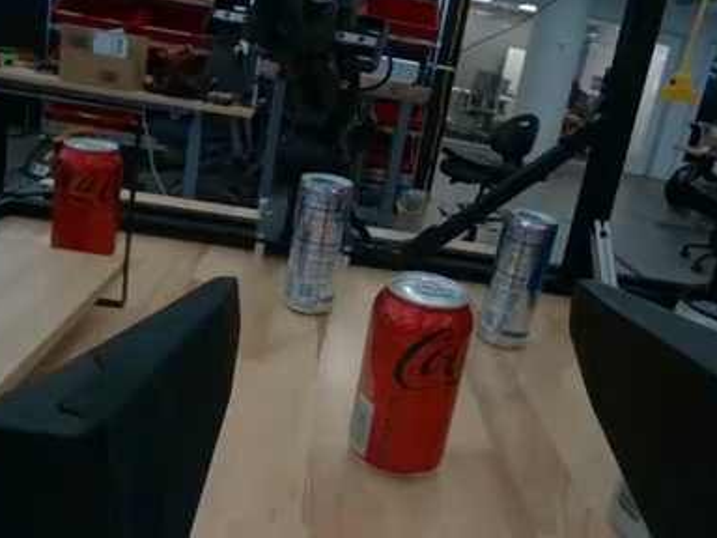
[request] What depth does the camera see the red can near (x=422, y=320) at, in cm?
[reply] 36.2 cm
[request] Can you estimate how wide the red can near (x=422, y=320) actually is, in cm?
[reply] 6.1 cm
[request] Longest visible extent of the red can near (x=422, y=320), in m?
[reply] 0.129 m
